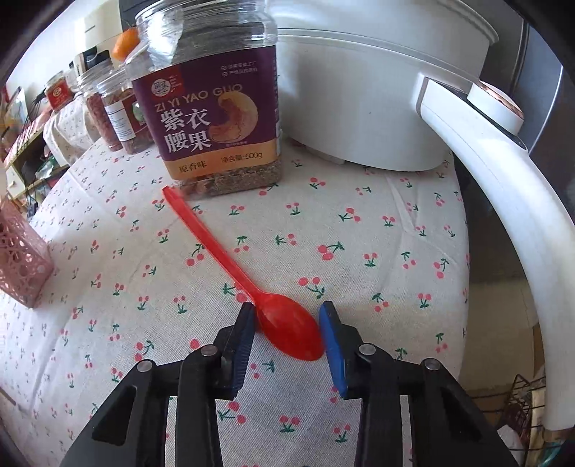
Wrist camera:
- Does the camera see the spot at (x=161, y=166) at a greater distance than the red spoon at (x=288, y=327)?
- yes
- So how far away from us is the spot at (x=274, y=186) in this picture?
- Close to 17.6 cm.
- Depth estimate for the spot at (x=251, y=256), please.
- Maybe 14.4 cm.
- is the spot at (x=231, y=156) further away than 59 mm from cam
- yes
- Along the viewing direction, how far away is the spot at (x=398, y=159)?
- The camera is 15.7 cm from the spot at (x=398, y=159).
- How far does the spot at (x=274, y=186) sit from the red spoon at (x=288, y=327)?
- Roughly 11.3 cm in a straight line.
